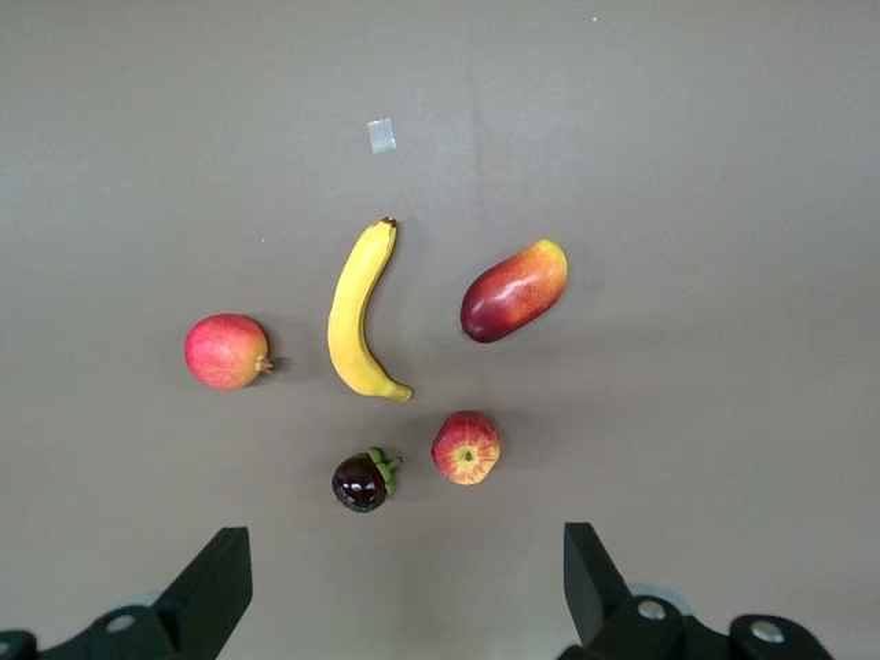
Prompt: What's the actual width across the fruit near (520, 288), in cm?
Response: 6.3 cm.

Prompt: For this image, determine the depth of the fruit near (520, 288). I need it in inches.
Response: 19.8 in.

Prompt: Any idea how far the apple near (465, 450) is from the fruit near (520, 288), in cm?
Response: 17.0 cm.

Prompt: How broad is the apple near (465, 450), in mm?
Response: 63 mm.

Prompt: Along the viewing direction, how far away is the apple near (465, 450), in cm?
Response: 53.3 cm.

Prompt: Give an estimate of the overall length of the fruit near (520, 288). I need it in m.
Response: 0.117 m.

